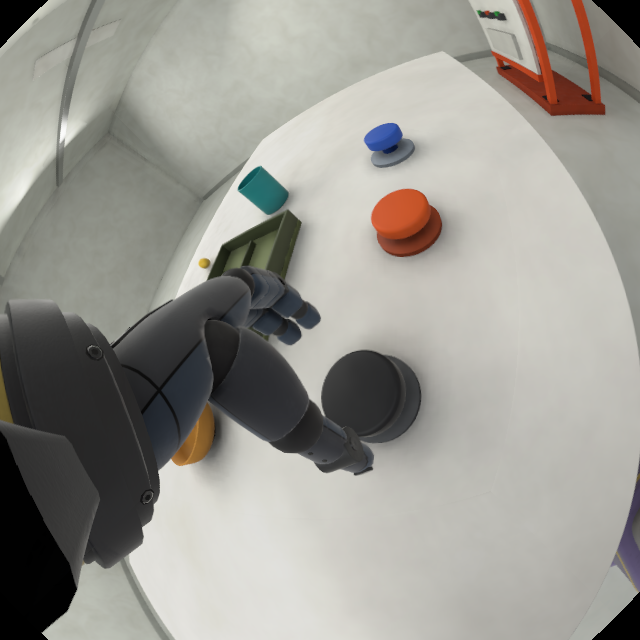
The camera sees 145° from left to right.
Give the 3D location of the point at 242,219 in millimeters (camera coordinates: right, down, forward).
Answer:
(-194, -252, 580)

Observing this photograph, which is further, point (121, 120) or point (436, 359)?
point (121, 120)

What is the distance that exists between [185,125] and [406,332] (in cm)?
566.9

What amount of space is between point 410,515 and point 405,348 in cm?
14.0

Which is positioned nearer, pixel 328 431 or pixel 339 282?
pixel 328 431

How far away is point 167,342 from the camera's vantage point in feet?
0.174

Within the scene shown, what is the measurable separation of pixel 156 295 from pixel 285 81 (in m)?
4.604

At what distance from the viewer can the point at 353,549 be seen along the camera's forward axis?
15.2 centimetres

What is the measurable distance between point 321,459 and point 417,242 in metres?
0.216

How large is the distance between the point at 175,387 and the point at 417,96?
651 mm

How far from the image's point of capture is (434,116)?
12.22 inches

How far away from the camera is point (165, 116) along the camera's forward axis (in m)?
3.142

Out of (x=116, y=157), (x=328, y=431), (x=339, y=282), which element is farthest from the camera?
(x=116, y=157)

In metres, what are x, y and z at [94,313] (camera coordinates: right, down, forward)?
(-4.308, -0.124, 3.476)

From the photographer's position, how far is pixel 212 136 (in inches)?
146.29

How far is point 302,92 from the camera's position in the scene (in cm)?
281.7

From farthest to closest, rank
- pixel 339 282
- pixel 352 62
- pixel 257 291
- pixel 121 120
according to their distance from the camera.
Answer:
pixel 121 120
pixel 352 62
pixel 339 282
pixel 257 291

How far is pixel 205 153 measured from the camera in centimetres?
412.2

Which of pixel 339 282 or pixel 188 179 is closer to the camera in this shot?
pixel 339 282

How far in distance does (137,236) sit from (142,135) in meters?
2.358

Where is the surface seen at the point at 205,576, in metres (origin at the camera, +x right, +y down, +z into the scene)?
(-0.175, 0.392, 0.213)

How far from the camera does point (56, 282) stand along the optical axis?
9.219 ft

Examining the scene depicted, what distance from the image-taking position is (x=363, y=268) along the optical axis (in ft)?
0.896
